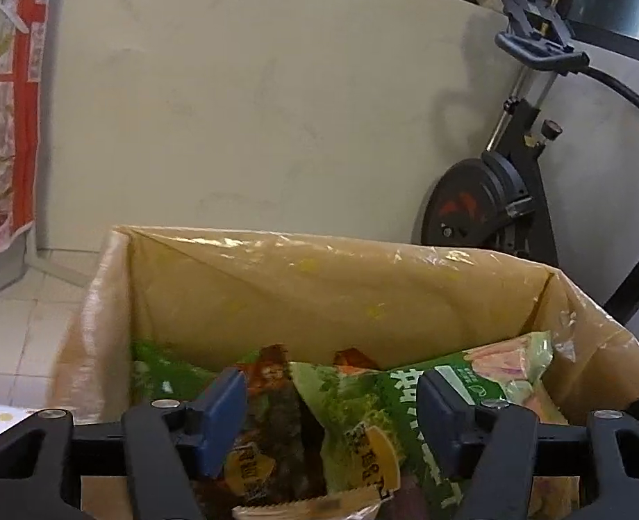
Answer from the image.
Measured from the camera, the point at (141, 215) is 5.1 ft away.
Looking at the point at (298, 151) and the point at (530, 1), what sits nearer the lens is the point at (530, 1).
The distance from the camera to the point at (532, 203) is 4.2 ft.
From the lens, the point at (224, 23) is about 4.4 ft away.
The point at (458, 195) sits 5.1 ft from the camera.
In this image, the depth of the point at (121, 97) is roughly 4.5 ft.
